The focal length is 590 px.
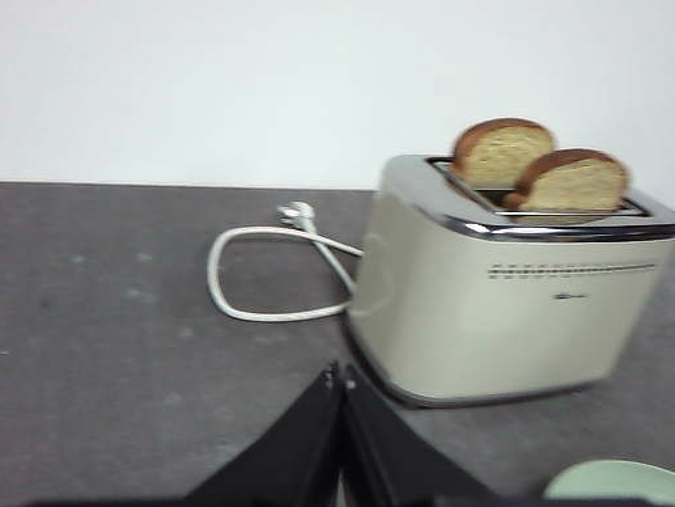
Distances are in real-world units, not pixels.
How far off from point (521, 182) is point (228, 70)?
0.464m

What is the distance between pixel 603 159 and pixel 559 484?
0.246 meters

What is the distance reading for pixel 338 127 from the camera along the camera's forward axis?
0.877 m

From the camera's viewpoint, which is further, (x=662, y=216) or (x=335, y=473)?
(x=662, y=216)

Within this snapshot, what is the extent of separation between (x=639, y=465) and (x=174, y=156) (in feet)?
2.115

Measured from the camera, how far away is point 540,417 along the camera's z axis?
52.4 cm

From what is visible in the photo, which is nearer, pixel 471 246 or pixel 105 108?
pixel 471 246

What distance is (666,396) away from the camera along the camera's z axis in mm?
588

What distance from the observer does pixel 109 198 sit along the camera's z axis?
0.753m

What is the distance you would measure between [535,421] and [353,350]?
0.173 meters

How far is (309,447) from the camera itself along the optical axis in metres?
0.092

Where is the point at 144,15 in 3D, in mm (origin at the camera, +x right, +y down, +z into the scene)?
(-226, -279, 706)

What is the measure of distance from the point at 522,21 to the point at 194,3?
482 millimetres

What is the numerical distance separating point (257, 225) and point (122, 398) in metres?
0.344

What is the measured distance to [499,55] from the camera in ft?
2.991

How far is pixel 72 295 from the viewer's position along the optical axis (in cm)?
56.3

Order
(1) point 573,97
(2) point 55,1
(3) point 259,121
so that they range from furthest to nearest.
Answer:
1. (1) point 573,97
2. (3) point 259,121
3. (2) point 55,1

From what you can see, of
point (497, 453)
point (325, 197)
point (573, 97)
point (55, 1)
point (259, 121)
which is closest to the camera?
point (497, 453)

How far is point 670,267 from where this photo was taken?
2.892 ft

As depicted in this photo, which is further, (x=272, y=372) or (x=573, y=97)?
(x=573, y=97)

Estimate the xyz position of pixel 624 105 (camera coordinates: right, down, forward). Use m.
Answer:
(0.508, -0.262, 1.061)

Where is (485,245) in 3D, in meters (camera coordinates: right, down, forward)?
(0.105, -0.006, 0.418)

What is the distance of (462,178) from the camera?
1.626 ft
